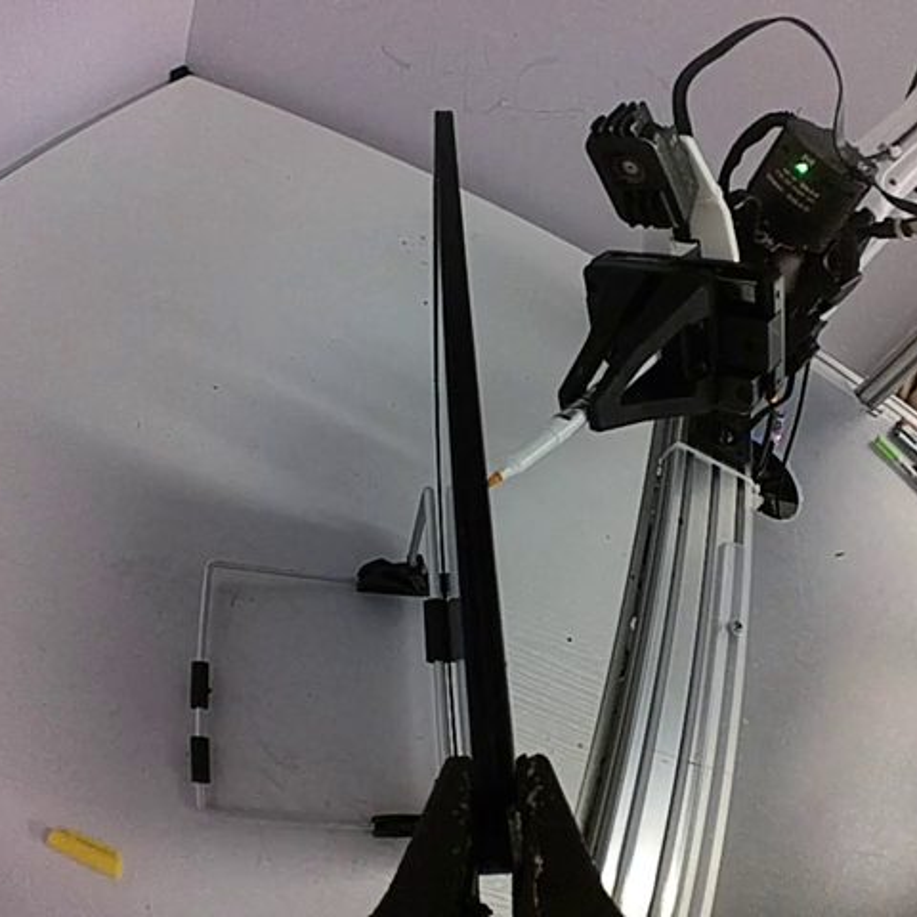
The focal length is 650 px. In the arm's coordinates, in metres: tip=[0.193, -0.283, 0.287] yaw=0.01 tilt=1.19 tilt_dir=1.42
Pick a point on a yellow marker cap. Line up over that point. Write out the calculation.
Yellow marker cap: pixel (102, 858)
Spot straight below the gripper: (315, 860)
Error right in the image ≈ -0.115 m
Error up in the image ≈ -0.024 m
Image right, in the arm's axes = (cos(yaw), sin(yaw)) = (cos(0.01), sin(0.01)) = (1.000, 0.010)
Image up, in the arm's axes = (-sin(yaw), cos(yaw)) = (-0.010, 1.000)
Move = error right × image right + error up × image up = -0.115 × (1.000, 0.010) + (-0.024) × (-0.010, 1.000) = (-0.115, -0.025) m
Goal = tip + move = (0.193, -0.283) + (-0.115, -0.025) = (0.078, -0.308) m
Length of the move = √((-0.115)² + (-0.025)²) = 0.118 m
Already lined up (within 0.02 m)? 0.118 ≥ 0.02, so no
